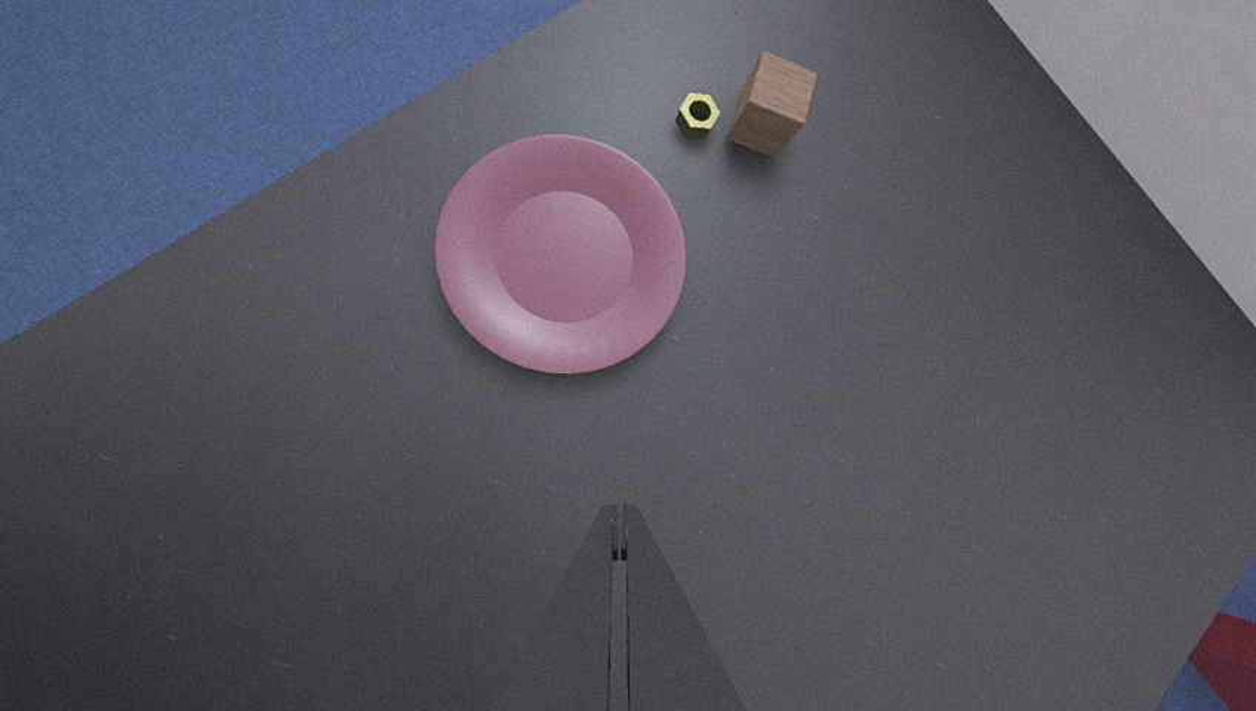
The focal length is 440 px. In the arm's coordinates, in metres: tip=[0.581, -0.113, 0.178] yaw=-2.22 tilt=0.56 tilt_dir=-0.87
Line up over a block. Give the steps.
Block: pixel (772, 105)
Going straight down, the gripper lands at: (582, 451)
Error right in the image: about 0.147 m
Error up in the image: about 0.284 m
Image right, in the arm's axes = (cos(yaw), sin(yaw)) = (cos(-2.22), sin(-2.22)) = (-0.605, -0.797)
Image up, in the arm's axes = (-sin(yaw), cos(yaw)) = (0.797, -0.605)
Move = error right * image right + error up * image up = 0.147 * (-0.605, -0.797) + 0.284 * (0.797, -0.605) = (0.137, -0.289) m
New position = tip + move = (0.581, -0.113) + (0.137, -0.289) = (0.718, -0.402) m
Length of the move = sqrt(0.137^2 + (-0.289)^2) = 0.320 m
Lined up already (within 0.02 m)? 0.320 >= 0.02, so no
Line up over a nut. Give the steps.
Nut: pixel (701, 108)
Going straight down, the gripper lands at: (582, 451)
Error right in the image: about 0.101 m
Error up in the image: about 0.308 m
Image right, in the arm's axes = (cos(yaw), sin(yaw)) = (cos(-2.22), sin(-2.22)) = (-0.605, -0.797)
Image up, in the arm's axes = (-sin(yaw), cos(yaw)) = (0.797, -0.605)
Move = error right * image right + error up * image up = 0.101 * (-0.605, -0.797) + 0.308 * (0.797, -0.605) = (0.184, -0.267) m
New position = tip + move = (0.581, -0.113) + (0.184, -0.267) = (0.765, -0.380) m
Length of the move = sqrt(0.184^2 + (-0.267)^2) = 0.324 m
Lined up already (within 0.02 m)? 0.324 >= 0.02, so no
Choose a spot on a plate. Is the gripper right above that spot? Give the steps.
Plate: pixel (560, 254)
Going straight down, the gripper lands at: (582, 451)
Error right in the image: about -0.022 m
Error up in the image: about 0.163 m
Image right, in the arm's axes = (cos(yaw), sin(yaw)) = (cos(-2.22), sin(-2.22)) = (-0.605, -0.797)
Image up, in the arm's axes = (-sin(yaw), cos(yaw)) = (0.797, -0.605)
Move = error right * image right + error up * image up = -0.022 * (-0.605, -0.797) + 0.163 * (0.797, -0.605) = (0.143, -0.081) m
New position = tip + move = (0.581, -0.113) + (0.143, -0.081) = (0.724, -0.194) m
Length of the move = sqrt(0.143^2 + (-0.081)^2) = 0.164 m
Lined up (within 0.02 m)? 0.164 >= 0.02, so no
